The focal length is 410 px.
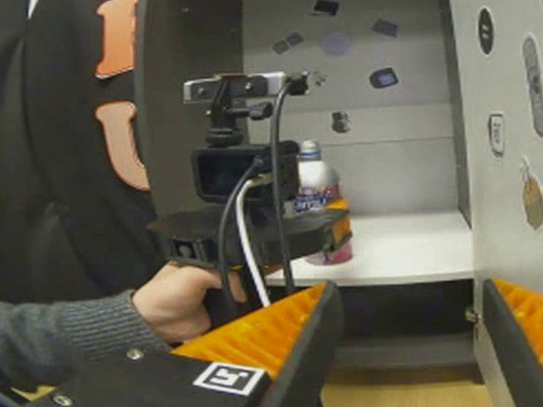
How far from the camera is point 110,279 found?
1417 millimetres

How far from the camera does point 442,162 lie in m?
0.749

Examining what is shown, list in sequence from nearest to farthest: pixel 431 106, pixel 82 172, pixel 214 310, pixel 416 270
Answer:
pixel 214 310, pixel 416 270, pixel 431 106, pixel 82 172

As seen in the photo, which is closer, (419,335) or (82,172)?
(419,335)

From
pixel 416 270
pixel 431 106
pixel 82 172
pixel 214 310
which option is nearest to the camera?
pixel 214 310

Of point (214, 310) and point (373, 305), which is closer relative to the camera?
point (214, 310)

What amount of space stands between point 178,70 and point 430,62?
494 millimetres

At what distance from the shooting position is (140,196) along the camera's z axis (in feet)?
4.192

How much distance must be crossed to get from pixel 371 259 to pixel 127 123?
935mm

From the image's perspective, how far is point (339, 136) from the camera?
798mm

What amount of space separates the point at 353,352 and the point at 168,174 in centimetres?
50.2

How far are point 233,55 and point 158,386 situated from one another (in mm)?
765

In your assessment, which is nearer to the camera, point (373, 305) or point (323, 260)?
point (323, 260)

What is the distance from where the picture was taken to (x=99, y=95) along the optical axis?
1182 mm

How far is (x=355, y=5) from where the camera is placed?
0.704 m

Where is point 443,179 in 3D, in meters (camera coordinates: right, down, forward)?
(0.353, -0.050, 0.757)

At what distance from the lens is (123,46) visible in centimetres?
110.7

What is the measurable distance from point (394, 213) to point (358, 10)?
1.608 ft

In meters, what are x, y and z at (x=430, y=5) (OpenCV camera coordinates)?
(0.302, -0.456, 0.658)

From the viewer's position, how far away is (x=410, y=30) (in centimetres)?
69.0

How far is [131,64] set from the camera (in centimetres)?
111.4

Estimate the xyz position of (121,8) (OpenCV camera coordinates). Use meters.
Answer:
(-0.544, -0.653, 1.079)

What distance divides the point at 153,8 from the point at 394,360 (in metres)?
0.768
